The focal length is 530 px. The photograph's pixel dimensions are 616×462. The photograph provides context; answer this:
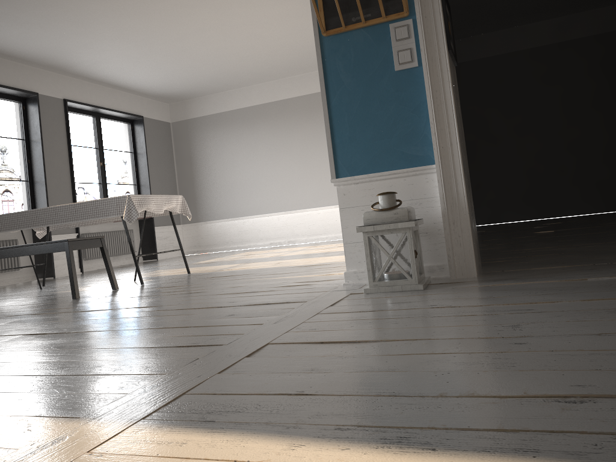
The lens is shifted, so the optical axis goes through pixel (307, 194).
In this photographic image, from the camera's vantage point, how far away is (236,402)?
1.18 meters

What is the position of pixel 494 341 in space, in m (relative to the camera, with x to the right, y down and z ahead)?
(0.50, 0.40, 1.44)

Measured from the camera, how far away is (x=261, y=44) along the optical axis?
773 centimetres

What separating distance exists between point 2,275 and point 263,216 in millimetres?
4288

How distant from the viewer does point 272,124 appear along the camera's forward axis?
973 cm

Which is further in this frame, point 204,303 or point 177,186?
point 177,186

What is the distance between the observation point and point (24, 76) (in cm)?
739

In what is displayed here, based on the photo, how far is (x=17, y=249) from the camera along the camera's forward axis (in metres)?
4.24

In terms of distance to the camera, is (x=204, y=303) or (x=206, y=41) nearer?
(x=204, y=303)

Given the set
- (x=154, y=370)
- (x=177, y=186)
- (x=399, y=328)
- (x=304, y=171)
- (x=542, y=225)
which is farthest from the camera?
(x=177, y=186)

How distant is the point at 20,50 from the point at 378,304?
21.6ft

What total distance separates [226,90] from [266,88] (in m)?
0.82

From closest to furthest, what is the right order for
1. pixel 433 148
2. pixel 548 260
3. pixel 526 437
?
1. pixel 526 437
2. pixel 433 148
3. pixel 548 260

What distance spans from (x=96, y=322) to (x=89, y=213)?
225 centimetres

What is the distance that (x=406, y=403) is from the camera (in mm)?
1051

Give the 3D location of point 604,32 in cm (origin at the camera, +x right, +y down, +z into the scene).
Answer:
(436, -239, 783)

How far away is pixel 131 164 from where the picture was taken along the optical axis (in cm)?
966

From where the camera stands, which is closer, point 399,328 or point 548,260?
point 399,328

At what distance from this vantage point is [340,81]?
117 inches

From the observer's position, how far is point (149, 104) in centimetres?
995

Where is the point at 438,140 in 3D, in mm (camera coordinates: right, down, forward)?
(669, -278, 2736)

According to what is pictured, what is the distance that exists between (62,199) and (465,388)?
7704mm

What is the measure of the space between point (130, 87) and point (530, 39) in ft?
21.5
